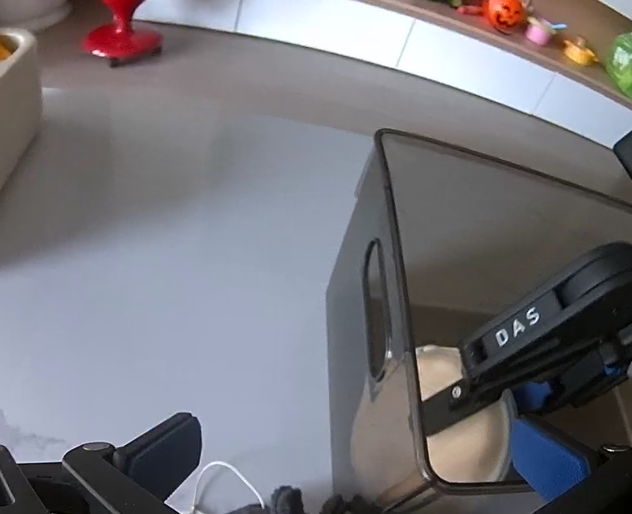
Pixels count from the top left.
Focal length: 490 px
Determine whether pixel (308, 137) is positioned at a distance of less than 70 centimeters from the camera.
yes
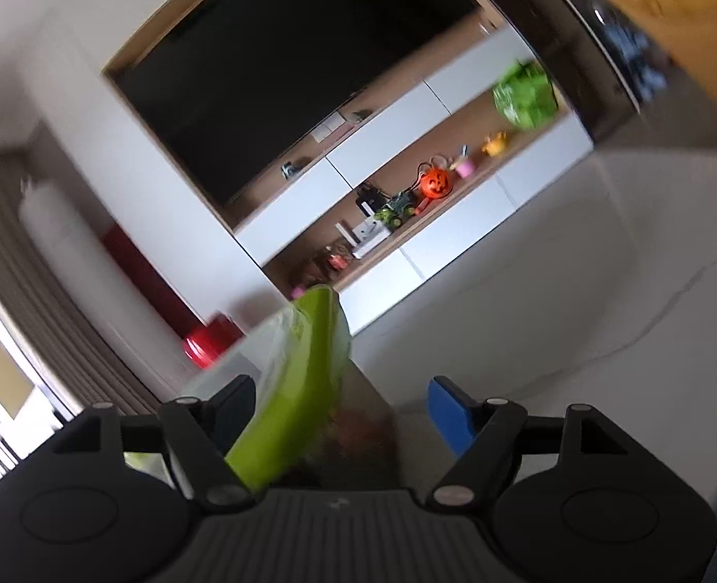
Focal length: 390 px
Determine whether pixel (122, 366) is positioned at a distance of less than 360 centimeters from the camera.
yes
